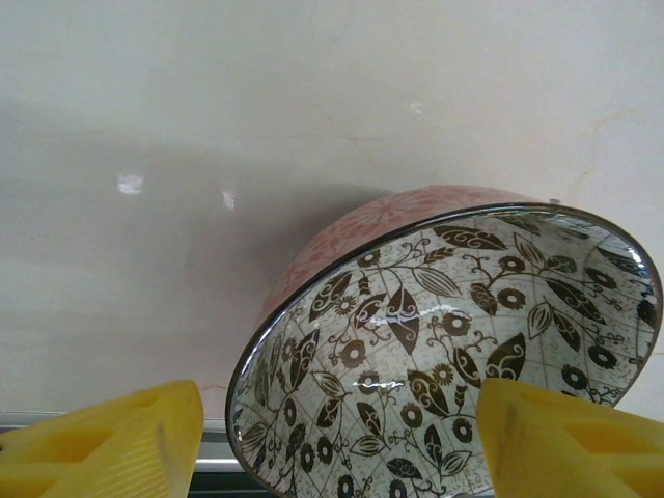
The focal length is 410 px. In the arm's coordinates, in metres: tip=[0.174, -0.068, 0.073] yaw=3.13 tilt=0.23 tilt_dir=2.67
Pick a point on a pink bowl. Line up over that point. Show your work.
Pink bowl: at (446, 342)
Spot straight below the gripper: (303, 262)
Gap right in the image ~ 0.051 m
Gap up in the image ~ -0.034 m
Image right, in the arm's axes = (cos(yaw), sin(yaw)) = (cos(3.13), sin(3.13)) = (-1.000, 0.012)
Image up, in the arm's axes = (-sin(yaw), cos(yaw)) = (-0.012, -1.000)
Move = gap right * image right + gap up * image up = 0.051 * (-1.000, 0.012) + (-0.034) * (-0.012, -1.000) = (-0.051, 0.035) m
New position = tip + move = (0.174, -0.068) + (-0.051, 0.035) = (0.123, -0.033) m
Length of the move = sqrt((-0.051)**2 + 0.035**2) = 0.062 m
Lined up to begin with (within 0.02 m)? 0.062 >= 0.02, so no
